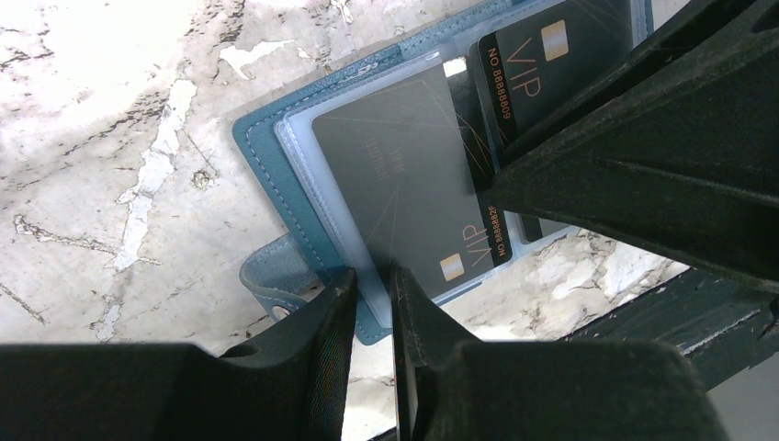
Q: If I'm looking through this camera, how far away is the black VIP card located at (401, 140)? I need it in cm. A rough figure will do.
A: 13 cm
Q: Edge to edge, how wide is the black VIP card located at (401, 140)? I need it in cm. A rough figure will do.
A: 5 cm
